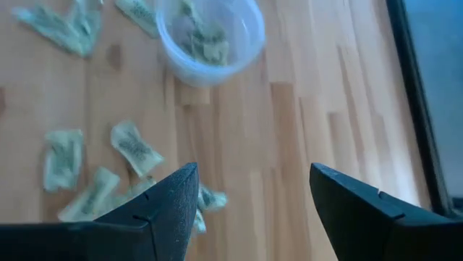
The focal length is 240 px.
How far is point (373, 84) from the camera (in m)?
0.399
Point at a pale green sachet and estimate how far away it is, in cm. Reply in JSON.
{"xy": [63, 156], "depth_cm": 23.3}
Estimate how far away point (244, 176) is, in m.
0.295
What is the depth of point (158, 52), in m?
0.287
